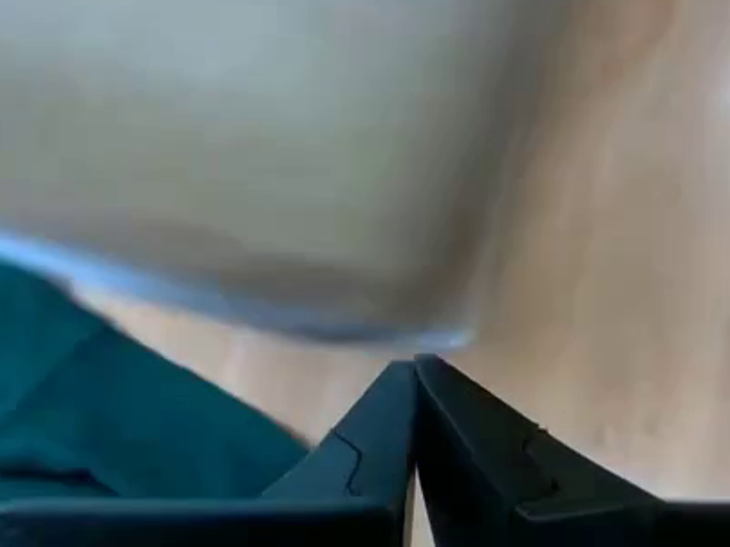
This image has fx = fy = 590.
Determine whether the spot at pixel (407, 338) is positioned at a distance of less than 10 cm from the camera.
no
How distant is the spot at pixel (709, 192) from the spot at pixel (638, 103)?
That's roughly 41 mm.
